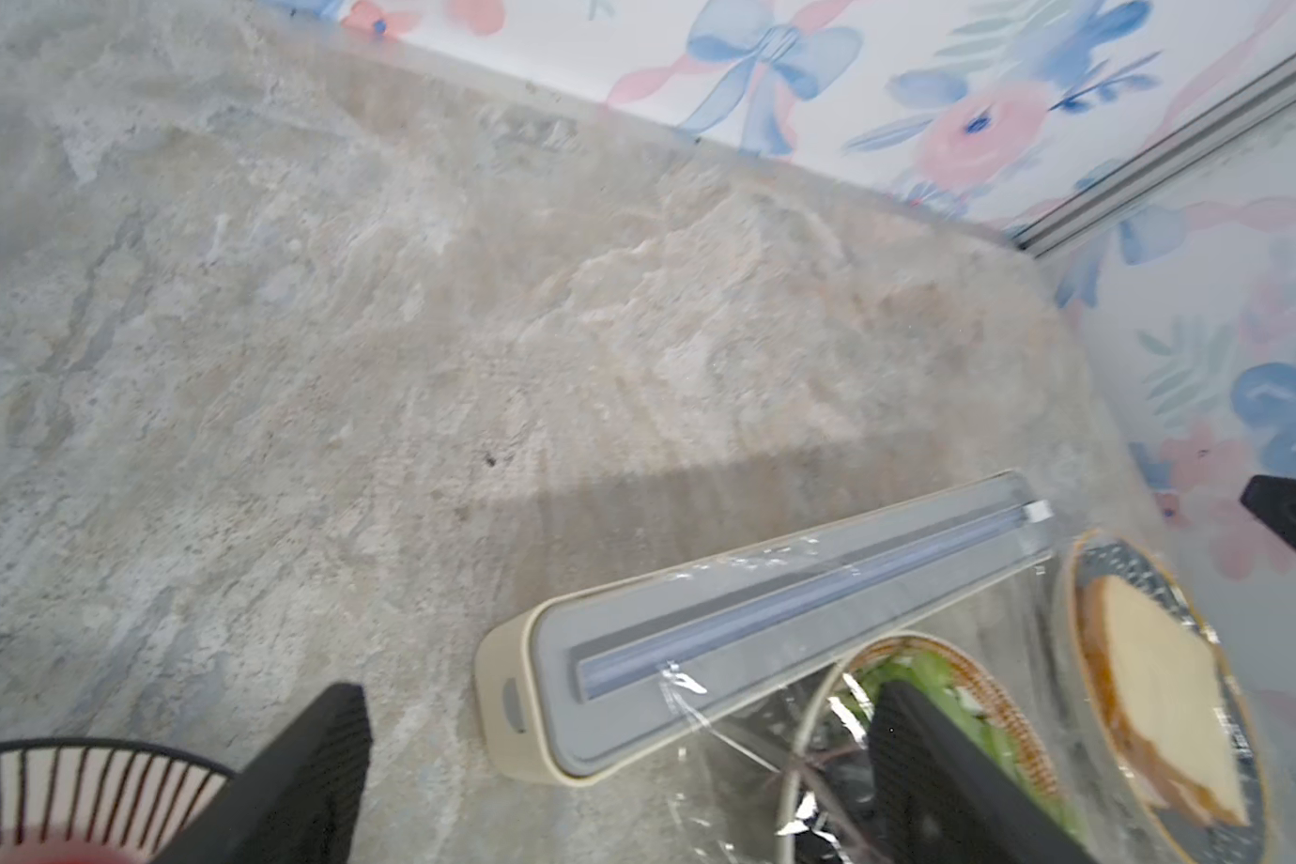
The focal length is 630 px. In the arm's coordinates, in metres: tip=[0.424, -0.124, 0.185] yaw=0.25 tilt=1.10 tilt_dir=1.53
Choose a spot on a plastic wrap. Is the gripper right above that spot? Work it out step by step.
Plastic wrap: at (753, 823)
Where the gripper would land: (389, 742)
Error right in the picture ≈ 0.160 m
Error up in the picture ≈ -0.027 m
Picture right, in the arm's axes = (cos(yaw), sin(yaw)) = (cos(0.25), sin(0.25)) = (0.969, 0.247)
Picture up, in the arm's axes = (-sin(yaw), cos(yaw)) = (-0.247, 0.969)
Move = error right × picture right + error up × picture up = 0.160 × (0.969, 0.247) + (-0.027) × (-0.247, 0.969) = (0.162, 0.013) m
Target = tip + move = (0.424, -0.124) + (0.162, 0.013) = (0.586, -0.111) m
Distance to move = √(0.162² + 0.013²) = 0.163 m
Lined up (within 0.02 m)? 0.163 ≥ 0.02, so no
